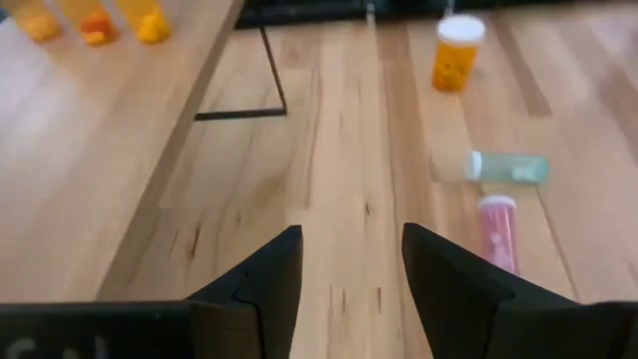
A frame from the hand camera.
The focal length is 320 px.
| in-hand camera vertical offset from the gripper axis to the larger orange bottle at x=457, y=50 | Up 7.0 centimetres. |
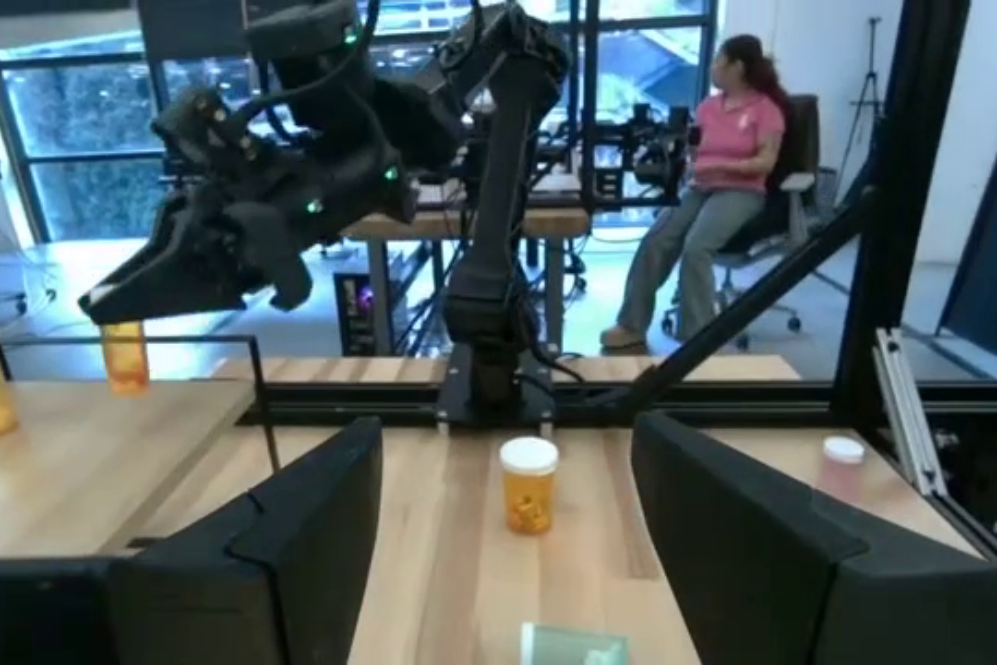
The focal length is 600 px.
| in-hand camera vertical offset from the gripper axis to the upright orange bottle | Down 20.9 centimetres. |
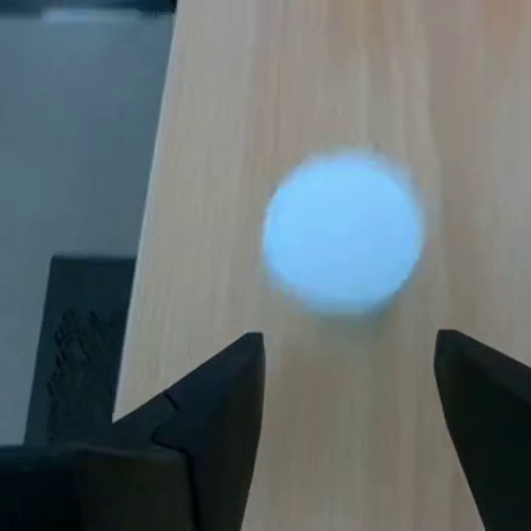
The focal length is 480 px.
| in-hand camera vertical offset from the gripper axis to the white cap | Up 3.3 centimetres. |
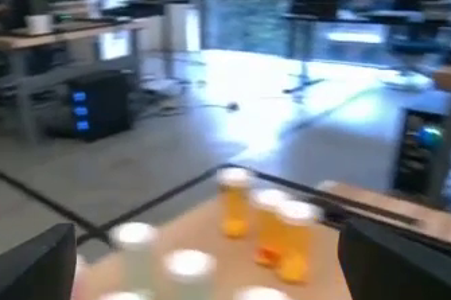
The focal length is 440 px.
| in-hand camera vertical offset from the gripper axis to the bottles at x=189, y=283 | Down 10.1 centimetres. |
